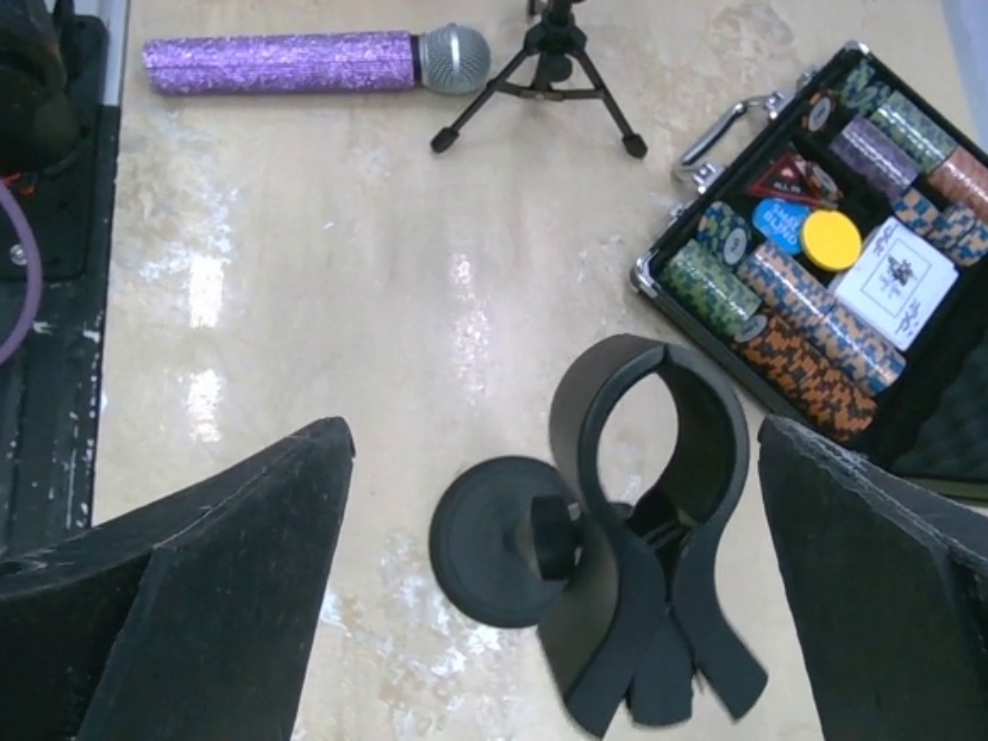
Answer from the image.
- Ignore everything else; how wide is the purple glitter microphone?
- 39 millimeters
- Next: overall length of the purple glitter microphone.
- 237 millimeters
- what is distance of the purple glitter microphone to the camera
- 525 millimeters
